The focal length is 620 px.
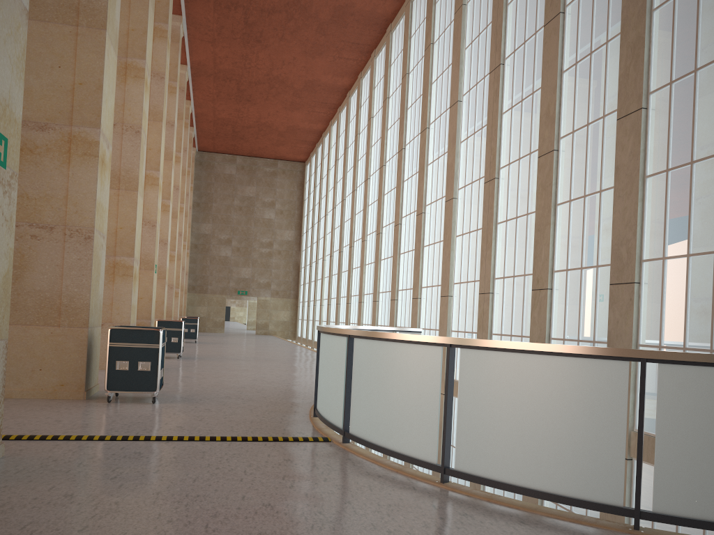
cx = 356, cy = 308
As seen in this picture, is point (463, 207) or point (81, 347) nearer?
point (81, 347)

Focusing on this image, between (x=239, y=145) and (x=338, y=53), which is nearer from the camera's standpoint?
(x=338, y=53)

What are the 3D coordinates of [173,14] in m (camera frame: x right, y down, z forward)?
(-9.53, -15.26, 32.12)

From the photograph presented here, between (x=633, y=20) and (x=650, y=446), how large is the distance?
863 centimetres

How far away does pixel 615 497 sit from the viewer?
6106mm

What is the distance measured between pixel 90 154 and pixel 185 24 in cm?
2374

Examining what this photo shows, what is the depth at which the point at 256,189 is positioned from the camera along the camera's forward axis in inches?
2378

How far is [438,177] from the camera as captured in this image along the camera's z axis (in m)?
24.0

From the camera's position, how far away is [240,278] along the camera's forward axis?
60007 mm

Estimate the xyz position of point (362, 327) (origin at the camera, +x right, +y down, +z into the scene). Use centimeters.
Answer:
(16, 51, 1646)

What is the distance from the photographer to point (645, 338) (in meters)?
12.1

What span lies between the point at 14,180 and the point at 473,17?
18.2 m

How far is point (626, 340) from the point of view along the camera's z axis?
12400 millimetres

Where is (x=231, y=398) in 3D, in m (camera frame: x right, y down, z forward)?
(-2.86, 2.05, 14.03)

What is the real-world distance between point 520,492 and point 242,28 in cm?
3269

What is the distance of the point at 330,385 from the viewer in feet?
33.8

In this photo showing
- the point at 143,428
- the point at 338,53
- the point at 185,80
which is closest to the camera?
the point at 143,428

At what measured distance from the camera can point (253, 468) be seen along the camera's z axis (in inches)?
303

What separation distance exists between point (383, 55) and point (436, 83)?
10257 mm

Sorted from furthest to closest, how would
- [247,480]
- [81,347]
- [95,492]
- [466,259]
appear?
[466,259]
[81,347]
[247,480]
[95,492]

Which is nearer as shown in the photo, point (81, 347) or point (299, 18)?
point (81, 347)

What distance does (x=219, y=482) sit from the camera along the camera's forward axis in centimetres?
699

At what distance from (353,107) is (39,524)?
38.3 m
